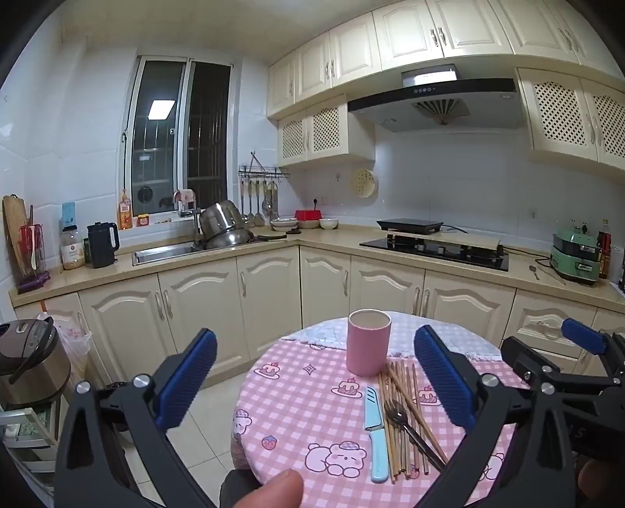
Give me the range from the camera to the surface at (346, 71). Give it in centimeters.
~111.6 cm

Give me the range from the camera to the surface at (249, 184). Give it in centimeters.
~178.9 cm

Give me the range from the camera to the surface at (346, 77). Give it in centimeters.
~113.2 cm

Give me the range from the camera to the surface at (505, 332). Give it in centimeters.
~69.5 cm

Give me the range from the camera to the surface at (241, 165). Give it in centimeters.
~171.3 cm

Give me the range from the camera to the surface at (243, 438). Give it in centimeters.
~27.1 cm

the surface at (504, 293) further than 100 cm from cam
Answer yes or no.
no

